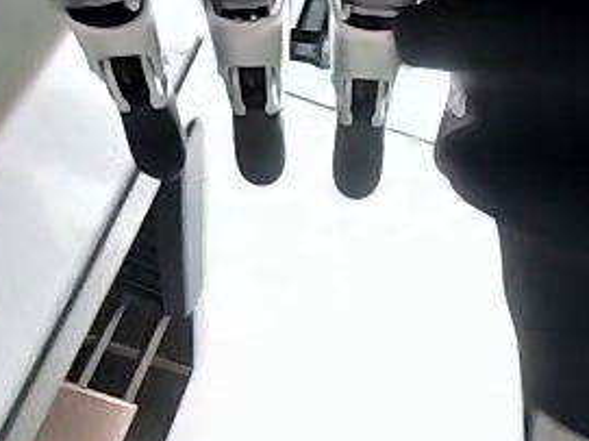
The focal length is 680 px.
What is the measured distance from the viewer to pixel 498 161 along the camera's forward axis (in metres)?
0.057

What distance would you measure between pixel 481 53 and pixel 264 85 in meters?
0.123

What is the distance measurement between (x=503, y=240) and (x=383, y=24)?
8.7cm

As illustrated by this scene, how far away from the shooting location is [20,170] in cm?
15.1

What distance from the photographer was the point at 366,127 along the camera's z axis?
16.9 centimetres

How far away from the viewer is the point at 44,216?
17.9 centimetres

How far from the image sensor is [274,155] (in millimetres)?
191

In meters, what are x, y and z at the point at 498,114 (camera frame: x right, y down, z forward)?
(0.017, -0.009, 0.056)

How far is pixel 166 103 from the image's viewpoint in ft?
0.547

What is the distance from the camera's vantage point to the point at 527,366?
0.066 meters

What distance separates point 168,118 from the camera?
173mm

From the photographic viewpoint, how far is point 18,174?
15.1 centimetres

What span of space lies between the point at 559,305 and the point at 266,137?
0.449 feet

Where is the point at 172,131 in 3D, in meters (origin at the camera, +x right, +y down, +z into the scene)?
(-0.029, -0.021, 0.177)

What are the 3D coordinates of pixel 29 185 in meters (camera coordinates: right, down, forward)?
(-0.058, -0.007, 0.160)
